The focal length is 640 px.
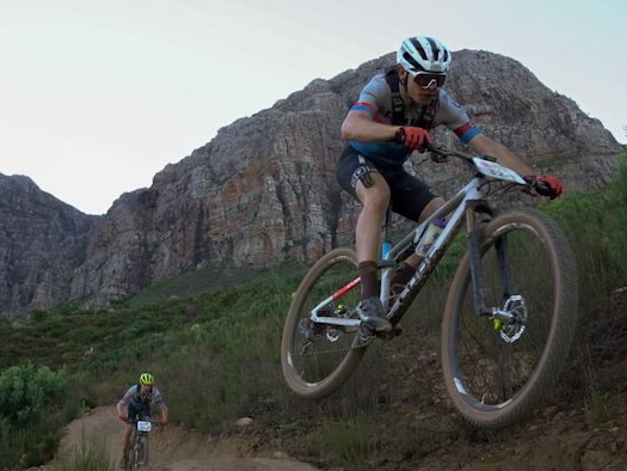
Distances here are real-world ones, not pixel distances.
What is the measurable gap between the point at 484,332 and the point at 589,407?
1.36 metres

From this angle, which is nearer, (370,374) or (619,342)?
(619,342)

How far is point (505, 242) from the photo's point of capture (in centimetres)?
436

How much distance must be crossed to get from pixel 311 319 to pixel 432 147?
2713 mm

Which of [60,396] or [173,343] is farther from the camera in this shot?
[173,343]

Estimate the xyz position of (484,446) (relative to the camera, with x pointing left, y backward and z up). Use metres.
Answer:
(-1.68, -6.41, -2.08)

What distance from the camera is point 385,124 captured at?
4.79 meters

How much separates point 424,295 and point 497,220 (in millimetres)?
6685

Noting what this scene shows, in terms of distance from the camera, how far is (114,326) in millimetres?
32256

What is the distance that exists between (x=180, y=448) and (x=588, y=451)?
313 inches

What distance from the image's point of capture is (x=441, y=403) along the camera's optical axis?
789 centimetres

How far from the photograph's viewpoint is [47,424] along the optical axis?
1451cm

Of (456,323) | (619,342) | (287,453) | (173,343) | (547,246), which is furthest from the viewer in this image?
(173,343)

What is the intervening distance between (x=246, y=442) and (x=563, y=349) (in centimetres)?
693

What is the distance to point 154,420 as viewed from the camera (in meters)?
12.5

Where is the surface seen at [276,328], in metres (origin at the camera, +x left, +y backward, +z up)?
(0.79, -13.54, -1.96)

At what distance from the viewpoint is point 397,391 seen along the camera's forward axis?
8.72 metres

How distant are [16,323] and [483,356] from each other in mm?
33988

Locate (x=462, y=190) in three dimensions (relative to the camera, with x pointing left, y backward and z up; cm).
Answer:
(-106, -459, 32)

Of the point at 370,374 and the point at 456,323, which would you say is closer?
the point at 456,323

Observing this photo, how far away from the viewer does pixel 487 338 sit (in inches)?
271

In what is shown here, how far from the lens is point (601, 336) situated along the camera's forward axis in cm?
656

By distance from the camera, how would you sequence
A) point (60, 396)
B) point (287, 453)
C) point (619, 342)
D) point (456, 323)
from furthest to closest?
point (60, 396) > point (287, 453) > point (619, 342) > point (456, 323)
